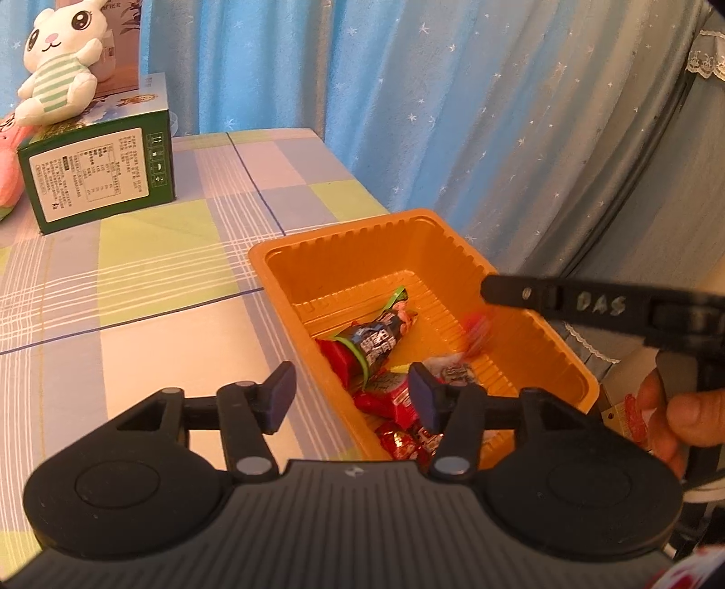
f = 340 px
Along the camera's viewing axis, point 597,383 is 24.1 cm out.
The depth at the green box at 98,175 is 30.4 cm.
The checked bench at 136,281 appears at a camera distance of 29.8 cm.
From the lens, point 299,436 is about 24.1 cm away.
The camera is separated from point 169,297 by 29.6 cm.
Along the camera's viewing axis, point 543,412 is 8.3 cm out.
The camera sees point 456,113 at a depth of 72.0 cm.
